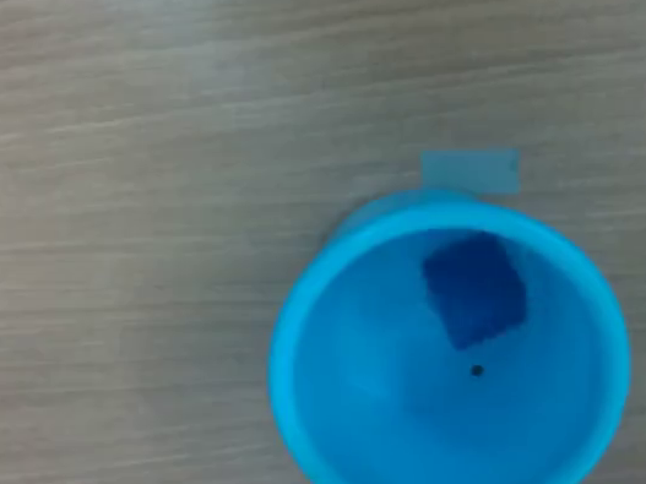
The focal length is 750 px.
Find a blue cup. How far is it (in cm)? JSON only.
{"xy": [429, 445], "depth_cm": 25.5}
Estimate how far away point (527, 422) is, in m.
0.242
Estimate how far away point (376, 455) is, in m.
0.242
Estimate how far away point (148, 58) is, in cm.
25.8
